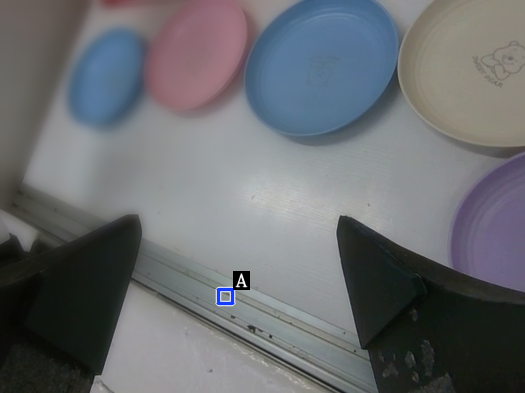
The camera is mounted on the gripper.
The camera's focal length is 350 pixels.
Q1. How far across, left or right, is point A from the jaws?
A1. Left 27 millimetres

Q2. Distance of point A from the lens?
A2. 447 millimetres

